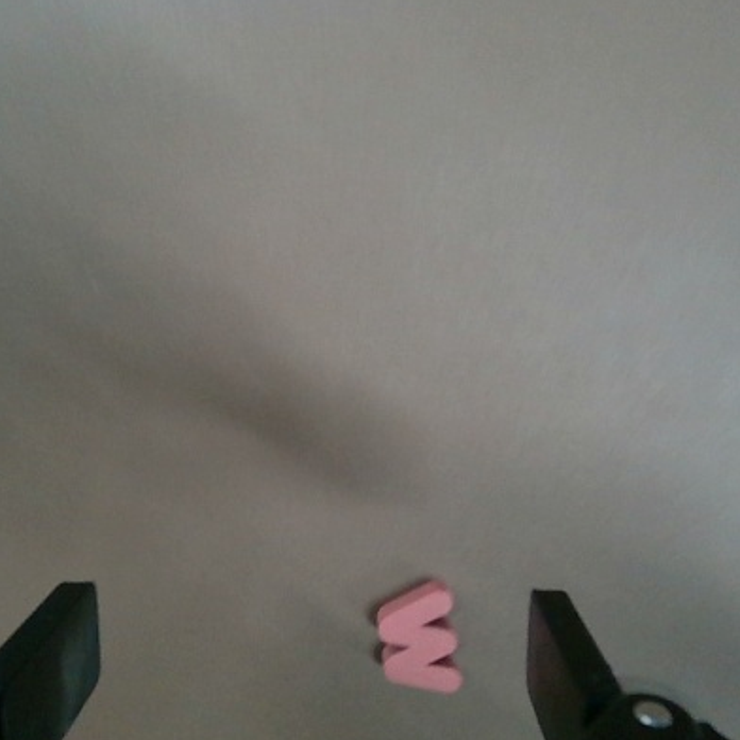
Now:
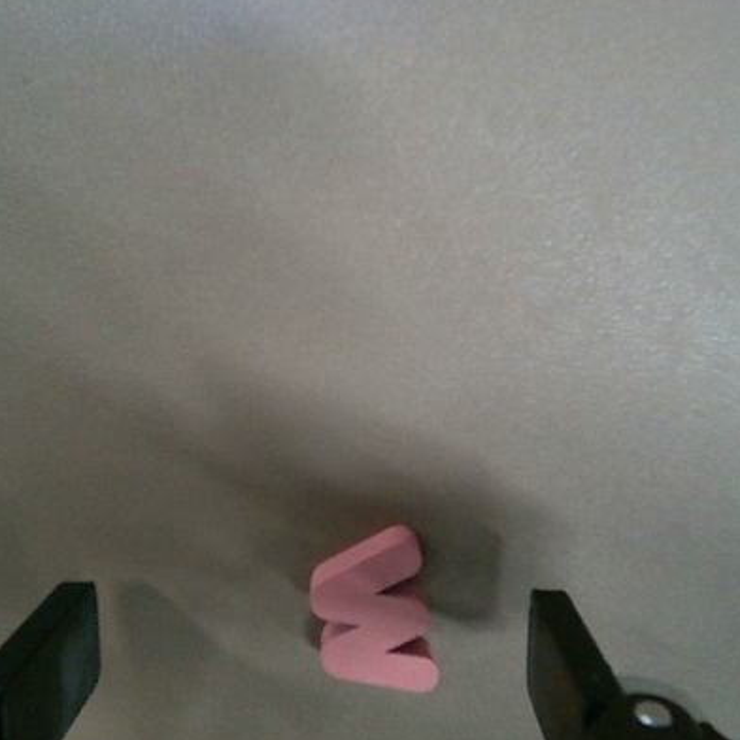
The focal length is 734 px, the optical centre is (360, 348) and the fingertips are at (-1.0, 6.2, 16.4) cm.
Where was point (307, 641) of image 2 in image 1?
[372, 658]
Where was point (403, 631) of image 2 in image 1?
[439, 650]
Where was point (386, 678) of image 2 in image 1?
[425, 683]
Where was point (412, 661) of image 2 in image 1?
[444, 671]
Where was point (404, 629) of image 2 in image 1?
[440, 648]
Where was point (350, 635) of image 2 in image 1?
[403, 653]
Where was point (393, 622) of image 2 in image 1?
[433, 643]
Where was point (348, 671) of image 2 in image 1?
[400, 678]
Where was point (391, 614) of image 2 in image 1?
[431, 638]
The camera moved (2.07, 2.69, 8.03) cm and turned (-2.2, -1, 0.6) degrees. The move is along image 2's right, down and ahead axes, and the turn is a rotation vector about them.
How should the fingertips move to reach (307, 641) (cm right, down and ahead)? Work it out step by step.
In image 1: (372, 658)
Lens distortion: small
Corrected for the turn = (372, 658) rotated by (2.2, 1, -0.6) degrees = (388, 625)
Disparity in x = 388 - 307 = 81 px
Pixels from centre = 388 - 360 = 28 px
Depth = (focal length * move right - pixels from centre * move ahead) / disparity = (734 * 2.07 - 28 * 8.03) / 81 = (1519.38 - 224.84) / 81 = 1294.54 / 81 = 16.0 cm
Right of the camera = (x - centre x) * depth / focal length = (307 - 360) * 16.0 / 734 = -1.2 cm
Down from the camera = (y - centre y) * depth / focal length = (641 - 348) * 16.0 / 734 = 6.4 cm
Offset = (right, down, depth) - fingertips = (-1.2, 6.4, 16.0) - (-1.0, 6.2, 16.4) = (-0.2, 0.2, -0.4) cm
Would the fingertips close on that exact spot? yes
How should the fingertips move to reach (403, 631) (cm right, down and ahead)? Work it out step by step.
In image 1: (439, 650)
Lens distortion: small
Corrected for the turn = (439, 650) rotated by (2.2, 1, -0.6) degrees = (454, 617)
Disparity in x = 454 - 403 = 51 px
Pixels from centre = 454 - 360 = 94 px
Depth = (focal length * move right - pixels from centre * move ahead) / disparity = (734 * 2.07 - 94 * 8.03) / 51 = (1519.38 - 754.82) / 51 = 764.56 / 51 = 15.0 cm
Right of the camera = (x - centre x) * depth / focal length = (403 - 360) * 15.0 / 734 = 0.9 cm
Down from the camera = (y - centre y) * depth / focal length = (631 - 348) * 15.0 / 734 = 5.8 cm
Offset = (right, down, depth) - fingertips = (0.9, 5.8, 15.0) - (-1.0, 6.2, 16.4) = (1.9, -0.4, -1.4) cm
Would the fingertips close on that exact spot? yes
